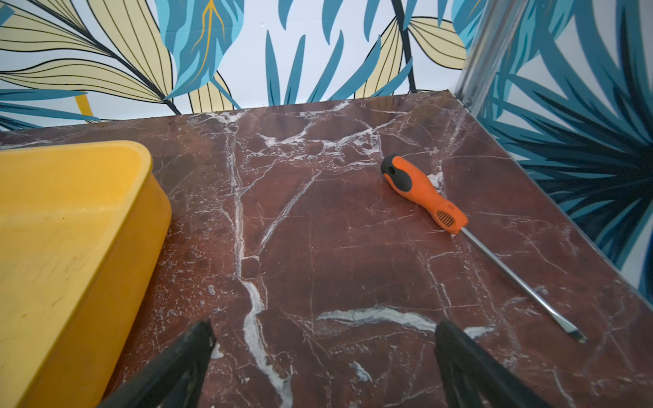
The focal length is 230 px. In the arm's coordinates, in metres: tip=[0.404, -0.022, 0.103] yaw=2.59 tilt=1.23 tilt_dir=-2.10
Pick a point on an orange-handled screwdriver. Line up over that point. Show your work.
Orange-handled screwdriver: pixel (409, 182)
Where the gripper would land: (326, 374)
Offset right in the image ~ 0.086 m
Offset up in the image ~ 0.148 m
Image right, in the arm's axes = (cos(yaw), sin(yaw)) = (cos(2.59), sin(2.59)) = (-0.852, 0.524)
Image up, in the arm's axes = (-sin(yaw), cos(yaw)) = (-0.524, -0.852)
Move = offset right * image right + offset up * image up = 0.086 * (-0.852, 0.524) + 0.148 * (-0.524, -0.852) = (-0.151, -0.081) m
Target = tip + move = (0.404, -0.022) + (-0.151, -0.081) = (0.253, -0.103) m
Distance to move = sqrt((-0.151)**2 + (-0.081)**2) = 0.171 m
Lined up to begin with (within 0.02 m)? 0.171 >= 0.02, so no
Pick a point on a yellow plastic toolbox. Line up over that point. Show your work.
Yellow plastic toolbox: pixel (85, 204)
Where the gripper would land: (326, 374)
Offset right in the image ~ -0.263 m
Offset up in the image ~ 0.139 m
Image right, in the arm's axes = (cos(yaw), sin(yaw)) = (cos(2.59), sin(2.59)) = (-0.852, 0.524)
Image up, in the arm's axes = (-sin(yaw), cos(yaw)) = (-0.524, -0.852)
Move = offset right * image right + offset up * image up = -0.263 * (-0.852, 0.524) + 0.139 * (-0.524, -0.852) = (0.151, -0.256) m
Target = tip + move = (0.404, -0.022) + (0.151, -0.256) = (0.555, -0.278) m
Distance to move = sqrt(0.151**2 + (-0.256)**2) = 0.297 m
Lined up to begin with (within 0.02 m)? 0.297 >= 0.02, so no
